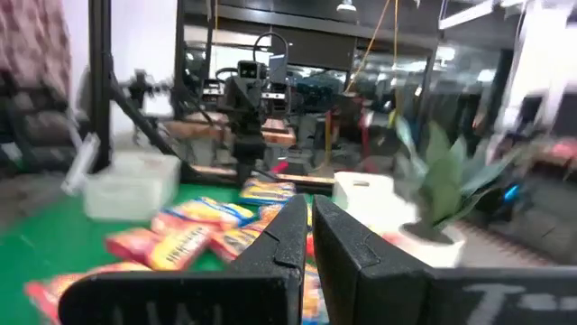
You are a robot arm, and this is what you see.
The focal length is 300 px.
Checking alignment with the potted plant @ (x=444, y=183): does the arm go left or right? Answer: right
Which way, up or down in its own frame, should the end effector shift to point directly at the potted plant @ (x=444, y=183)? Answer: down
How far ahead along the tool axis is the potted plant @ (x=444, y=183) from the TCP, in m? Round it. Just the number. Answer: 0.25
